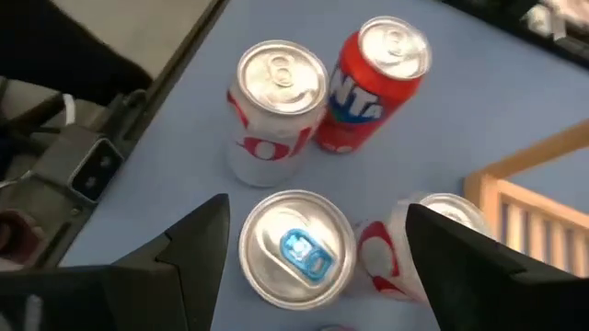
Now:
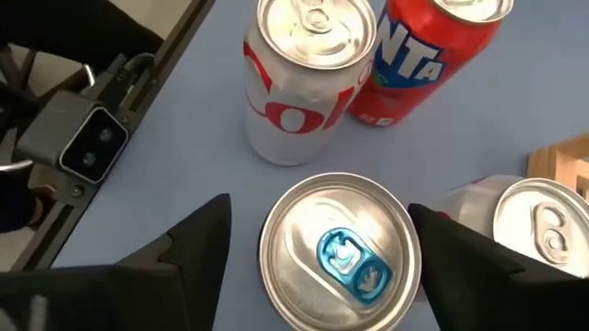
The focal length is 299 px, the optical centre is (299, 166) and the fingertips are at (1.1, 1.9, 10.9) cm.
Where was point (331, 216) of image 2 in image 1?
[291, 221]
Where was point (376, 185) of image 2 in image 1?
[324, 199]
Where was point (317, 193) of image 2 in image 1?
[281, 205]
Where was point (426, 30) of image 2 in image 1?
[367, 82]
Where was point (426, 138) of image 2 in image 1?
[379, 162]
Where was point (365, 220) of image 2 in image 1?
[315, 223]
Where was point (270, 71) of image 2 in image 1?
[247, 114]
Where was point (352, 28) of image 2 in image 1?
[309, 83]
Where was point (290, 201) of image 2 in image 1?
[261, 211]
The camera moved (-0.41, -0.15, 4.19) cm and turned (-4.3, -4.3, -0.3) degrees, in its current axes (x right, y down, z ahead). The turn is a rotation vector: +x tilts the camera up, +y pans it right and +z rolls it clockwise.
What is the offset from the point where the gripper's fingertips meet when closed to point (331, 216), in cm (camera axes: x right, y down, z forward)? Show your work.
Same point in image 1: (291, 221)
Lens distortion: small
With the camera's turn undone = (291, 221) rotated by (4.3, 4.3, 0.3) degrees = (313, 198)
Parallax in x = 313 - 331 = -18 px
Pixels from centre = 313 - 299 = 14 px
Depth = (focal length * move right - pixels from centre * move ahead) / parallax = (299 * (-0.41) - 14 * 4.19) / (-18) = (-122.59 - 58.66) / (-18) = -181.25 / (-18) = 10.1 cm
Right of the camera = (x - centre x) * depth / focal length = (331 - 299) * 10.1 / 299 = 1.1 cm
Down from the camera = (y - centre y) * depth / focal length = (216 - 166) * 10.1 / 299 = 1.7 cm
From the fingertips = (right, down, depth) - fingertips = (1.1, 1.7, 10.1) - (1.1, 1.9, 10.9) = (0.0, -0.2, -0.8) cm
Between the fingers? yes
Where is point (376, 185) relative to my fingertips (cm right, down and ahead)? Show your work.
Same point in image 1: (324, 199)
Lens distortion: small
With the camera's turn undone = (324, 199) rotated by (4.3, 4.3, 0.3) degrees = (346, 177)
Parallax in x = 346 - 376 = -30 px
Pixels from centre = 346 - 299 = 47 px
Depth = (focal length * move right - pixels from centre * move ahead) / parallax = (299 * (-0.41) - 47 * 4.19) / (-30) = (-122.59 - 196.93) / (-30) = -319.52 / (-30) = 10.7 cm
Right of the camera = (x - centre x) * depth / focal length = (376 - 299) * 10.7 / 299 = 2.8 cm
Down from the camera = (y - centre y) * depth / focal length = (185 - 166) * 10.7 / 299 = 0.7 cm
From the fingertips = (right, down, depth) - fingertips = (2.8, 0.7, 10.7) - (1.1, 1.9, 10.9) = (1.7, -1.2, -0.2) cm
Between the fingers? maybe
